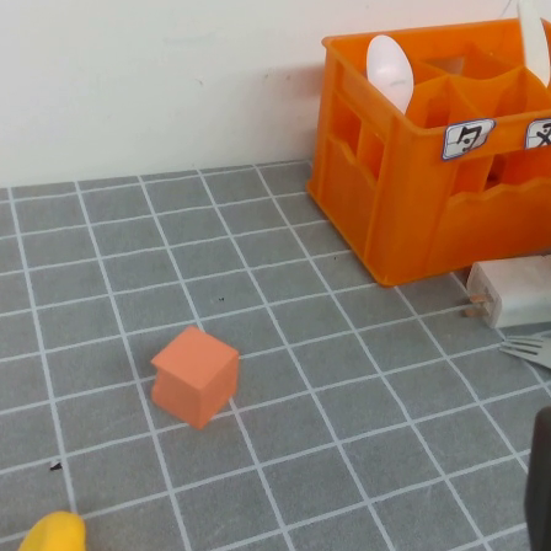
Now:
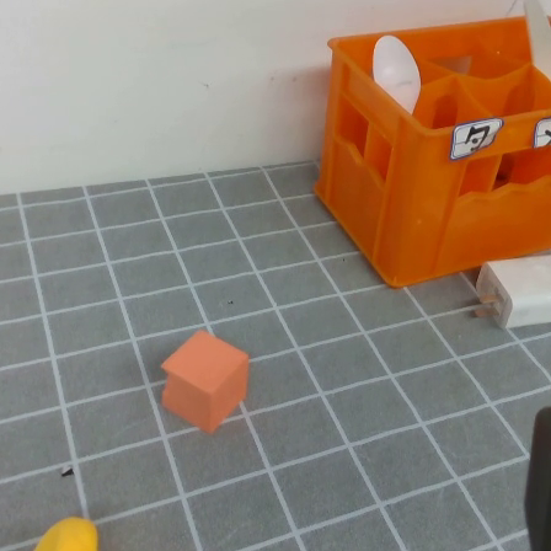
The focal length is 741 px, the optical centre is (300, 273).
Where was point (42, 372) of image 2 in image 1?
[31, 366]
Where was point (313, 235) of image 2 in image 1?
[304, 233]
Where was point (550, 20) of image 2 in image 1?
[543, 22]
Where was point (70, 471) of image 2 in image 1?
[59, 465]
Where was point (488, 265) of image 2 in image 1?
[479, 265]
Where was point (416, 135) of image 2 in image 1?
[409, 135]
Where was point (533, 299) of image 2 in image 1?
[522, 299]
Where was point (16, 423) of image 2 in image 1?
[5, 417]
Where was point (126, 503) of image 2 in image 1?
[114, 498]
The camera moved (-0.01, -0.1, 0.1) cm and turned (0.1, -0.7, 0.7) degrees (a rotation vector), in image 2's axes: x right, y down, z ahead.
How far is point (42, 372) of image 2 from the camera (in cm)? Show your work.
In image 1: (31, 366)
Lens distortion: small
Without the rotation = (31, 366) rotated by (-0.1, 0.7, -0.7) degrees = (42, 370)
Parallax in y = 370 - 372 = -2 px, too small to triangulate
Estimated depth ≈ 44.9 cm
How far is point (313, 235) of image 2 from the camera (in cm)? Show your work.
In image 1: (304, 233)
Lens distortion: small
Without the rotation = (304, 233) rotated by (-0.1, 0.7, -0.7) degrees = (313, 234)
Parallax in y = 234 - 235 = -1 px, too small to triangulate
Estimated depth ≈ 57.3 cm
